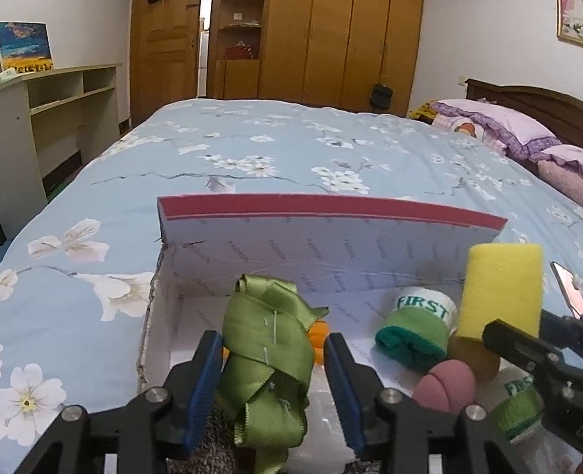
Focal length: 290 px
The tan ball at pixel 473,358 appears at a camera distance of 5.9 inches.
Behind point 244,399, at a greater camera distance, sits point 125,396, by 1.9 inches.
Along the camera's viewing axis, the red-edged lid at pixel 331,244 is 8.2 inches out.
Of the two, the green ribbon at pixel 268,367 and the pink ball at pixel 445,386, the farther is the pink ball.
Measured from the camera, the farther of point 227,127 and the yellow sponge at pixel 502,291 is point 227,127.
